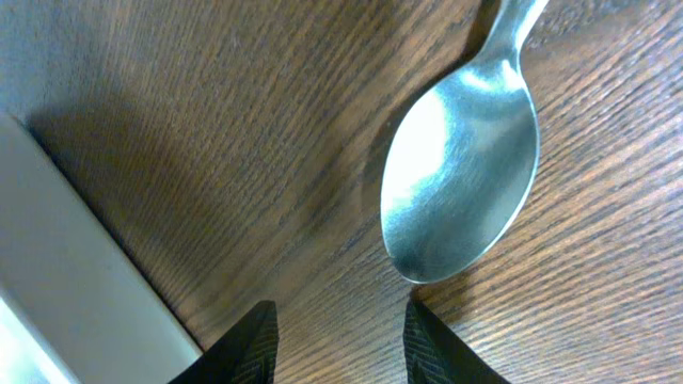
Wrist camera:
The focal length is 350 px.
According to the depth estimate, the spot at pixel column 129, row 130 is 12.5 cm from the camera.
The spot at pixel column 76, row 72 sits 12.7 cm from the camera.
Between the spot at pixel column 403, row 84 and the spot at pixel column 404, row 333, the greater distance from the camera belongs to the spot at pixel column 404, row 333.
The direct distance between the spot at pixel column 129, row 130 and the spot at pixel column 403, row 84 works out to 10.3 cm.
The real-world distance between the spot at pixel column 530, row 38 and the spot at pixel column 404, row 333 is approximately 7.8 cm.
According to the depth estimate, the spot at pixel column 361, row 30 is 7.5 cm from the camera.
